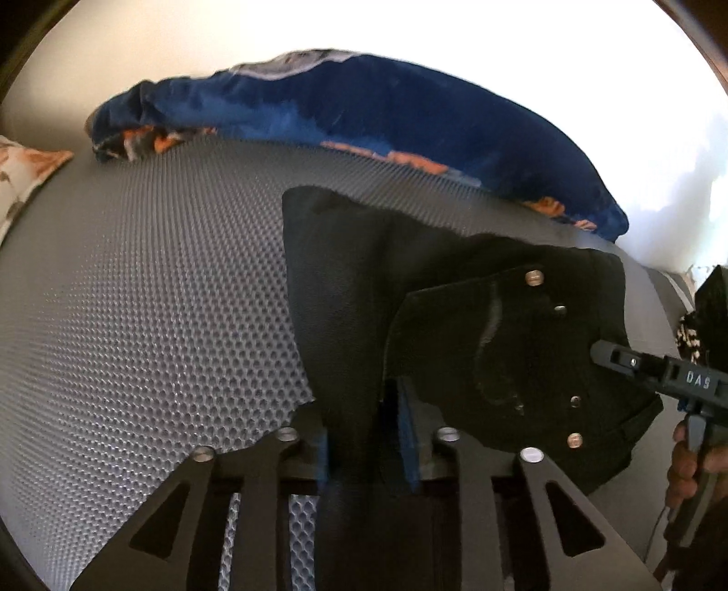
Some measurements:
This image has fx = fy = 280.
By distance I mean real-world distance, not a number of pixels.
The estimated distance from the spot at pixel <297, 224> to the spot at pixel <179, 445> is 12.8cm.
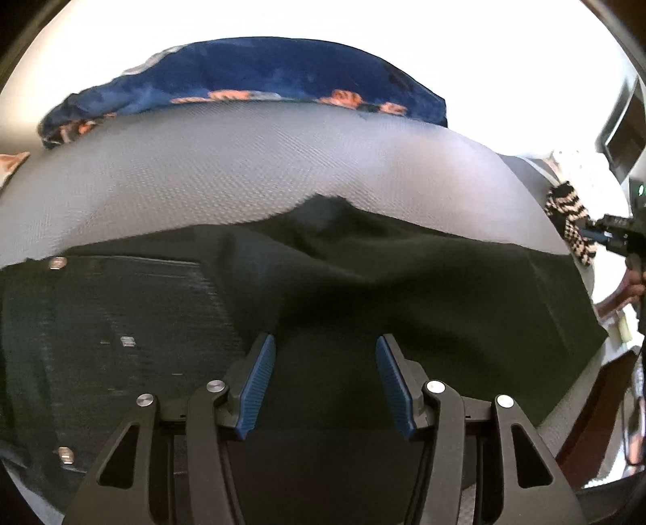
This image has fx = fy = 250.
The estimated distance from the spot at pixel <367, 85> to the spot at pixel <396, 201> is 25.3cm.
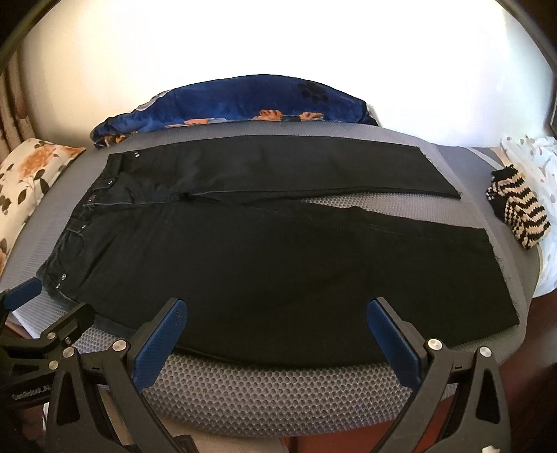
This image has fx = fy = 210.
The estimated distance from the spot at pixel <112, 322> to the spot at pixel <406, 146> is 67.6cm.
